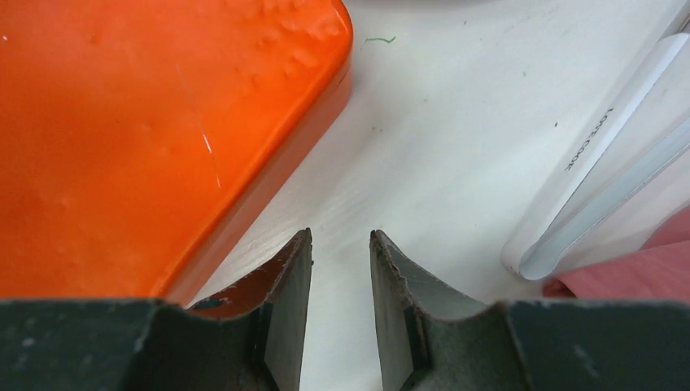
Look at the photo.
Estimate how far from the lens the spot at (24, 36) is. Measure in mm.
138
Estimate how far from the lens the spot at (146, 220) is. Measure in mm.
135
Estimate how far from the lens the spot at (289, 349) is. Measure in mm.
93
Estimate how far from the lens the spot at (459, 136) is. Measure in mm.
200
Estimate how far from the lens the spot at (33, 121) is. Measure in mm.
137
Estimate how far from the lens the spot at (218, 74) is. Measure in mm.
137
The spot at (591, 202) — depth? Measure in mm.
178
